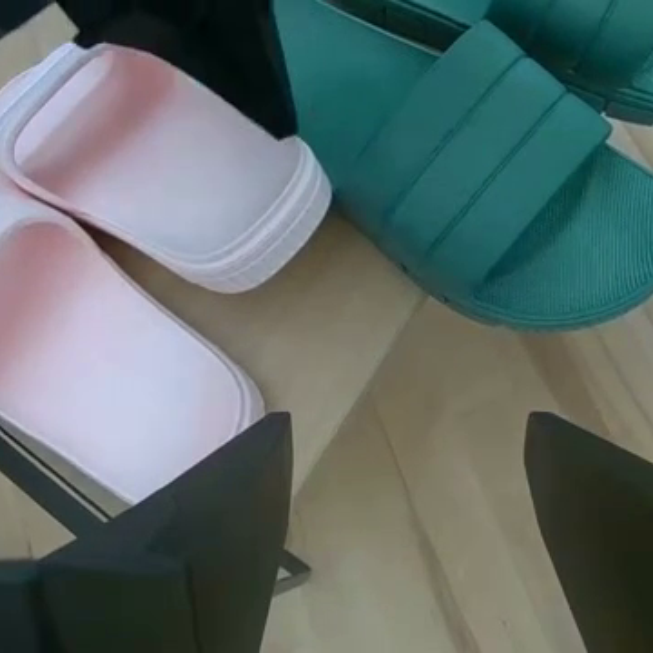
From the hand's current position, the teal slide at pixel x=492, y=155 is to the right.
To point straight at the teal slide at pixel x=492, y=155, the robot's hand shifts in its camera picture up.
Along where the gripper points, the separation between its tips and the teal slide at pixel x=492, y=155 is 15.5 cm.
